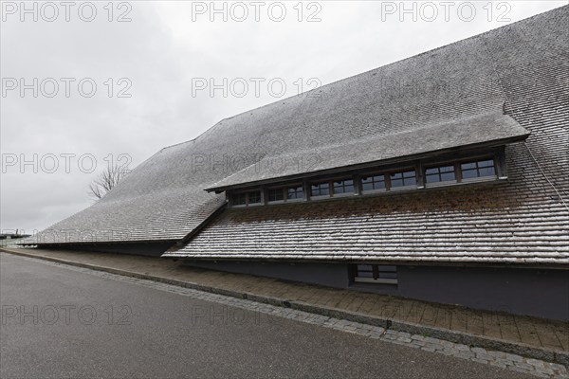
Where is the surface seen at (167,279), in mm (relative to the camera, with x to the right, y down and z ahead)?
(-4458, 3411, 10922)

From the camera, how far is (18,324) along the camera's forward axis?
24.8 feet

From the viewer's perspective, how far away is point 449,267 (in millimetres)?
7156

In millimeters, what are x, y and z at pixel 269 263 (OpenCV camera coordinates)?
(-536, 2712, 10453)

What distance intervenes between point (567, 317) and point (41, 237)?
29.3 meters

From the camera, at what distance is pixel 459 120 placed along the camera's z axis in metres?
10.4

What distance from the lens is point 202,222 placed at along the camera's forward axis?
1298cm

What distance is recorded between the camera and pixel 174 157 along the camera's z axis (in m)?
25.7

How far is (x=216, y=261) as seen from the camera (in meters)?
11.8

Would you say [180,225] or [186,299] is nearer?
[186,299]

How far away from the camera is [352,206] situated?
33.2 feet

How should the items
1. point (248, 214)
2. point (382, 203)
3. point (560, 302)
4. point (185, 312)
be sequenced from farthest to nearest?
point (248, 214), point (382, 203), point (185, 312), point (560, 302)

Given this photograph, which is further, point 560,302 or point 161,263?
point 161,263

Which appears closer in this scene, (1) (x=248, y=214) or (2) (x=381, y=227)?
(2) (x=381, y=227)

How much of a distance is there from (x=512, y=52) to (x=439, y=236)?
1104 centimetres

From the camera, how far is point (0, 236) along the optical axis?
1364 inches

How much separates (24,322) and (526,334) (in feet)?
38.8

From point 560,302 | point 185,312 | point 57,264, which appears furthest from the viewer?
point 57,264

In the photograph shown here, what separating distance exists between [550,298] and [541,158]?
4047 mm

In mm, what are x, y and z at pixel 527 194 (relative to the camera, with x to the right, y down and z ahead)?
(6236, 134, 7355)

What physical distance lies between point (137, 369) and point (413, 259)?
6.27 m

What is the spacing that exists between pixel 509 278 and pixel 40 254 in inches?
982

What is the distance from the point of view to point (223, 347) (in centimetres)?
588
